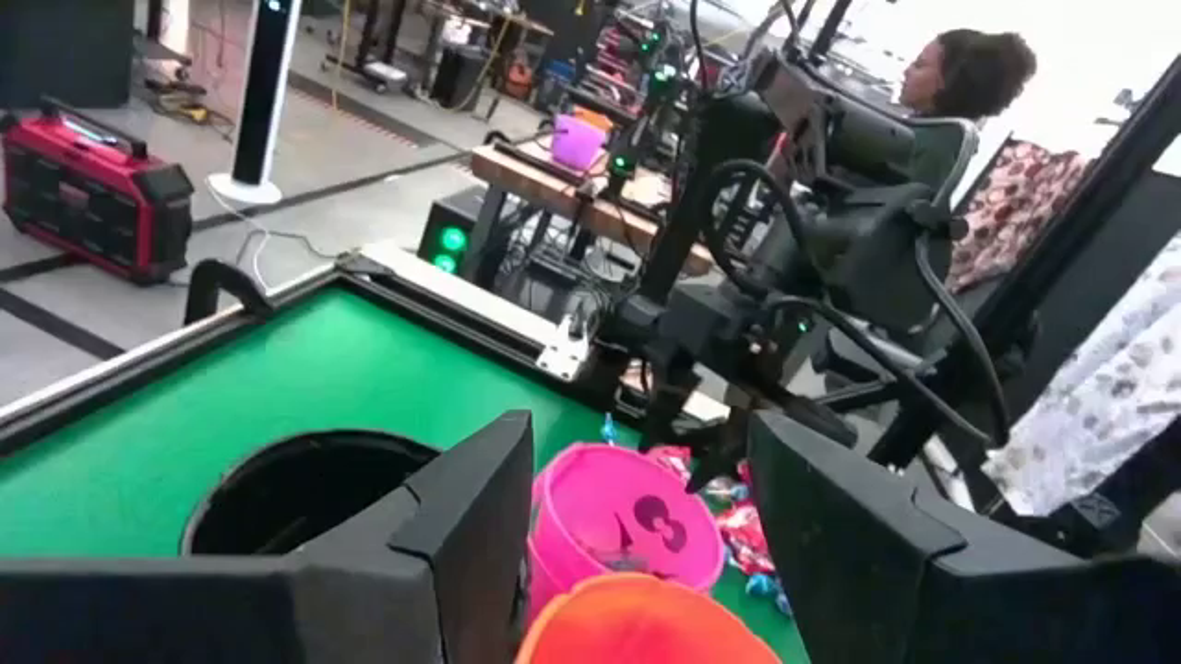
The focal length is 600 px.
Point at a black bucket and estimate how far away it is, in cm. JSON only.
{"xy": [318, 476], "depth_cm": 37.7}
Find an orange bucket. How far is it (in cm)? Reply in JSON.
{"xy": [630, 618], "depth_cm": 36.9}
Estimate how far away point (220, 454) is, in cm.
49.3
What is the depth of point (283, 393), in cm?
58.2
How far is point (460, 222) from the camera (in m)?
2.269
